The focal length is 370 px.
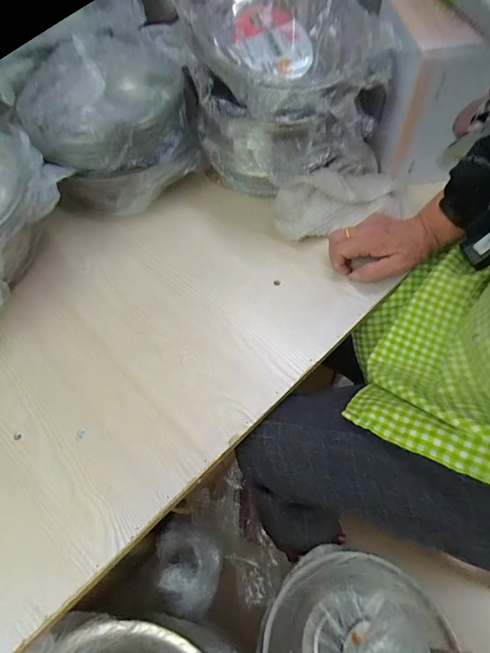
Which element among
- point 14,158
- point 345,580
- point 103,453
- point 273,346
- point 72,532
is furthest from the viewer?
point 345,580

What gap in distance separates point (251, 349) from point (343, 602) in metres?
0.53

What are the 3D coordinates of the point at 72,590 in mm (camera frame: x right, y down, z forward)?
(-145, 223, 314)

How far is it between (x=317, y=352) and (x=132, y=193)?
0.34 metres

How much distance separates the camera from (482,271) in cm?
40.0

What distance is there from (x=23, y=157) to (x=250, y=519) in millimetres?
648

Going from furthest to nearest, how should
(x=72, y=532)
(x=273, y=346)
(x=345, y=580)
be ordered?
(x=345, y=580) → (x=273, y=346) → (x=72, y=532)

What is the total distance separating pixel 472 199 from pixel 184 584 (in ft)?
2.24

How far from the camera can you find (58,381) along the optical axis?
42.2 centimetres

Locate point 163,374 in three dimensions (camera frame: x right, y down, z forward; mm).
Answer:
(-90, 53, 411)

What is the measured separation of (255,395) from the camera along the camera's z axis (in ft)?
1.29

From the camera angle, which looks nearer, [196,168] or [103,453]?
[103,453]

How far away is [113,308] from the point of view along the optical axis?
466 mm

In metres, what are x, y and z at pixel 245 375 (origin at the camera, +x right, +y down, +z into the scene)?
(0.000, 0.054, 0.408)

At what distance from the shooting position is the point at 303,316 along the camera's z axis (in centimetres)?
44.6

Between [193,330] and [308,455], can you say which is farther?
[193,330]

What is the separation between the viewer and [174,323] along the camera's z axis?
1.473 ft

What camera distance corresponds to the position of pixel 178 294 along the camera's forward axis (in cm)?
47.4

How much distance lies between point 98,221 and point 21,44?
1.619 ft

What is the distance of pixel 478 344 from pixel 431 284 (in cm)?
10.6

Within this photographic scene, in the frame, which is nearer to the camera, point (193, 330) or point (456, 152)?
point (193, 330)

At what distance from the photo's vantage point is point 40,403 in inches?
16.03

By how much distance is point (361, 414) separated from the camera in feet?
1.12
